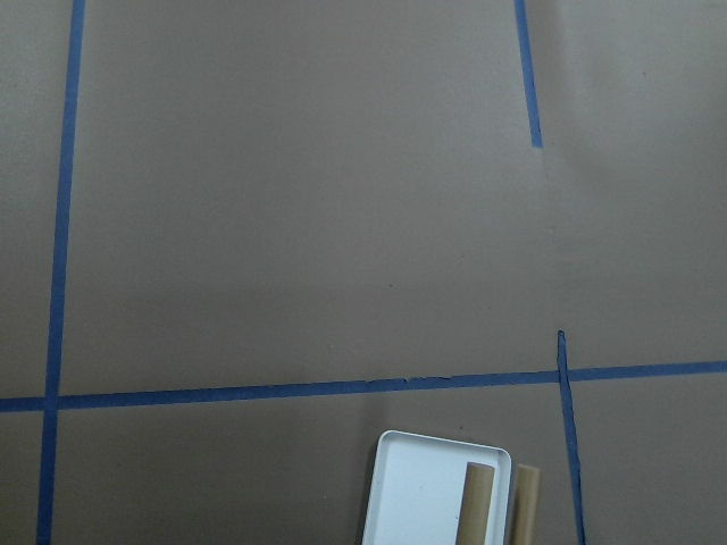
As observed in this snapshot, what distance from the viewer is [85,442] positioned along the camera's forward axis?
1.270 ft

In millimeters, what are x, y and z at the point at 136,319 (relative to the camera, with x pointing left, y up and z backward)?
(176, -34, -409)

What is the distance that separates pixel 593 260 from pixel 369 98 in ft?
0.81

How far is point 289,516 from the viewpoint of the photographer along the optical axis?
1.298 feet

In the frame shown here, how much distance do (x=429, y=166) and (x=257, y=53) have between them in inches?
7.16

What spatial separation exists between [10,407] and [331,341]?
0.786 ft

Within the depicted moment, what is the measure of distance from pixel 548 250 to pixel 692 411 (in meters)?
0.18

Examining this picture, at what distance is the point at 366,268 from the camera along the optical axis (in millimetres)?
441

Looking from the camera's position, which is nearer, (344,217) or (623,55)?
(344,217)

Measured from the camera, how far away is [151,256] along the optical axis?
41.9cm

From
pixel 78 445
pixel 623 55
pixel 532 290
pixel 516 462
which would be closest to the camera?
pixel 78 445

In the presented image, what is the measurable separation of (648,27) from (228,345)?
507mm

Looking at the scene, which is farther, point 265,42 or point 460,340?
point 265,42

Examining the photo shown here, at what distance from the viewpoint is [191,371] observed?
0.41 metres

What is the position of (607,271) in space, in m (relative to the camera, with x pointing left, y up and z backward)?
(-0.215, 0.003, -0.469)

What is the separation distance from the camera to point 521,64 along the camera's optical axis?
0.50 meters

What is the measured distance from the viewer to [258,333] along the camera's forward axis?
419 millimetres

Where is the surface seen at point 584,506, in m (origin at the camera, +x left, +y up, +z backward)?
(-0.178, -0.187, -0.425)

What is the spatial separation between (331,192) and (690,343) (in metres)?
0.34

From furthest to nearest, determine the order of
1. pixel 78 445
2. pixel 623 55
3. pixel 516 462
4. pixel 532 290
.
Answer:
pixel 623 55 > pixel 532 290 > pixel 516 462 > pixel 78 445

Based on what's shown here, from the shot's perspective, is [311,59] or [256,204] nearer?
[256,204]

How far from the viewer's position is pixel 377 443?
1.357ft

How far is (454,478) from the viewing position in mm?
416
